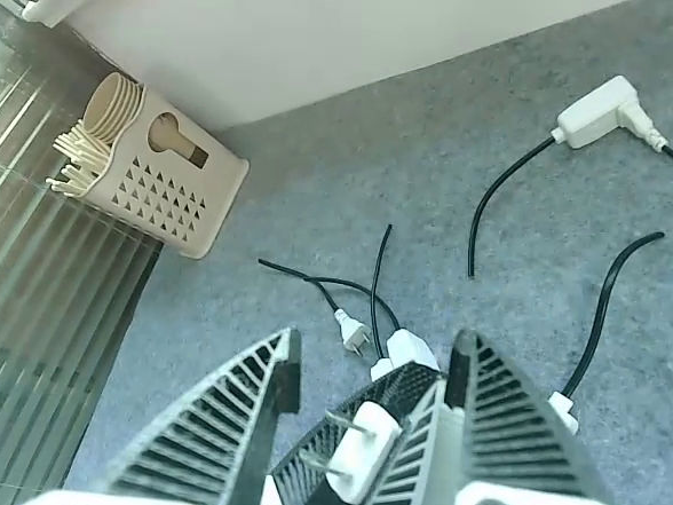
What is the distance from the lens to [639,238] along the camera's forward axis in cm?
31.7

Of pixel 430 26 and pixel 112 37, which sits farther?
pixel 112 37

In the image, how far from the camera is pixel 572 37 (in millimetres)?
426

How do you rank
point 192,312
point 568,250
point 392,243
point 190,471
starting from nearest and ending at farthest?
point 190,471, point 568,250, point 392,243, point 192,312

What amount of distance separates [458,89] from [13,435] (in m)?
0.620

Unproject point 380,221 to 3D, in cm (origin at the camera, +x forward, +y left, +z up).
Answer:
(46.3, -4.0, 2.8)

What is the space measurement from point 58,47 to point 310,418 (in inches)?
22.02

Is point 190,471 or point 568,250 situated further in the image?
point 568,250

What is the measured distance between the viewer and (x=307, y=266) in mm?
497

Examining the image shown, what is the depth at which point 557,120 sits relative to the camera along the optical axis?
0.371 meters

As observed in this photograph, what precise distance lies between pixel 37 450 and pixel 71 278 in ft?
0.677

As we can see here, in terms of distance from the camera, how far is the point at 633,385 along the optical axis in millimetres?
284

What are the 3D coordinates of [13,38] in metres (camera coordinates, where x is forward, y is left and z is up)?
(0.611, 0.384, 0.254)

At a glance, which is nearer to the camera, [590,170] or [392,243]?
[590,170]

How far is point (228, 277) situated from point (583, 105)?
38.2 cm

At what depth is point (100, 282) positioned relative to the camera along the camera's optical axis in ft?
2.189

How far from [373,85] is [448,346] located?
32.6cm

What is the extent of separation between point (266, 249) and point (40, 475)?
0.394 metres

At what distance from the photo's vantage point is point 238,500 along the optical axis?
83mm

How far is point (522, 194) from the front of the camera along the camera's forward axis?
384mm

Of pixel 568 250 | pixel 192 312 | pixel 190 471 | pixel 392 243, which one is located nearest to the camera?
pixel 190 471

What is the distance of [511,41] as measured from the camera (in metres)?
0.467

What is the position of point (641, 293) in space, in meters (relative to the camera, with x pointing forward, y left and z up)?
(0.303, -0.178, -0.024)
